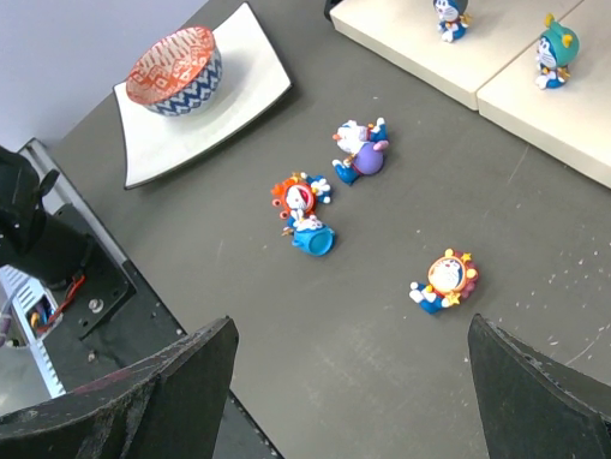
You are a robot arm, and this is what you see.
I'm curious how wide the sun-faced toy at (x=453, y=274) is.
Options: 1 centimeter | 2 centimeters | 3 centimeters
3 centimeters
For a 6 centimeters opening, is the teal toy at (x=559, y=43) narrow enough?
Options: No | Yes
Yes
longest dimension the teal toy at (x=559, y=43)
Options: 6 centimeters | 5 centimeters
5 centimeters
